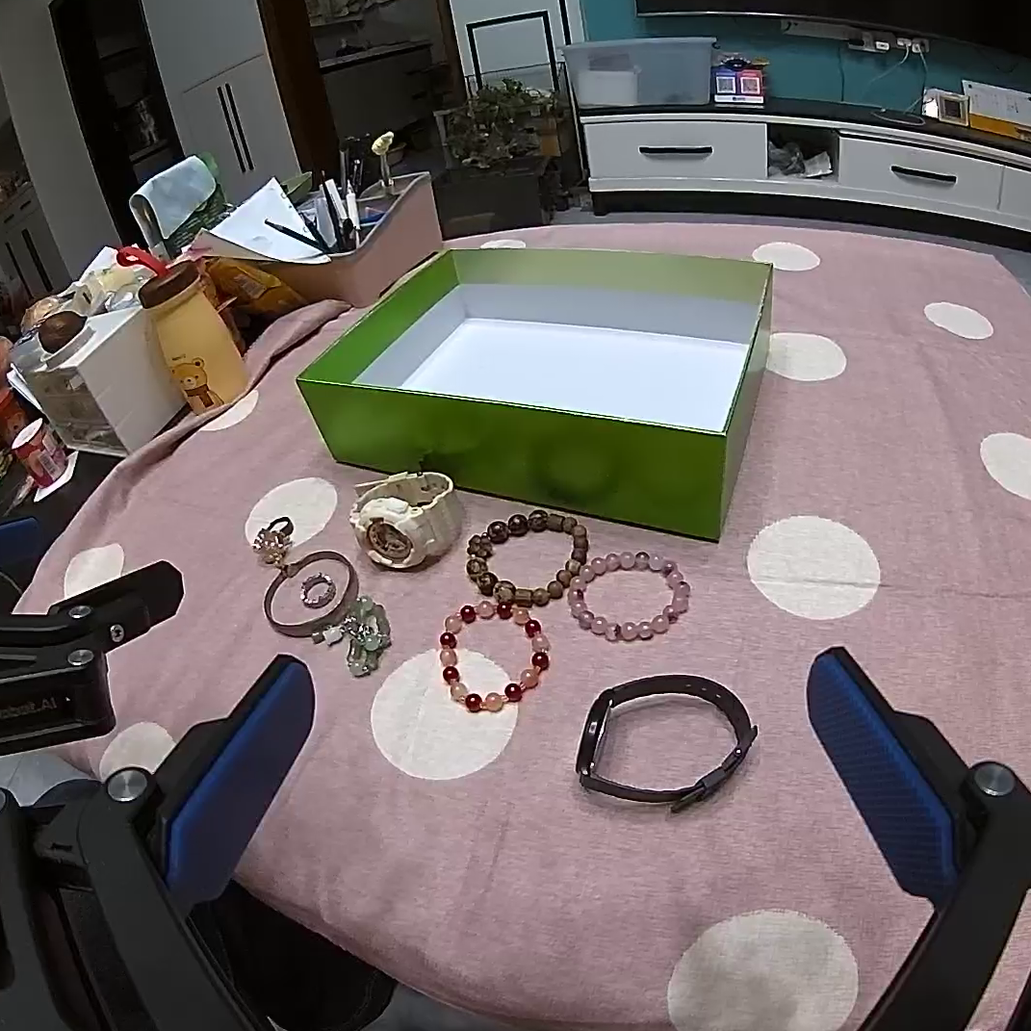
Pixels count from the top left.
<question>Scanning the image right to left, which of the yellow bottle located at [199, 350] or the watch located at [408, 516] would the arm reach last?</question>
<answer>the yellow bottle</answer>
<question>Drawing a vertical divider line midway between the watch and the yellow bottle located at [199, 350], which side of it is the yellow bottle located at [199, 350] on, left or right?</question>
<answer>left</answer>
<question>Sweeping a ruler's edge bottom-to-top across the picture, which object does it meet first, the yellow bottle located at [199, 350] or the watch?</question>
<answer>the watch</answer>
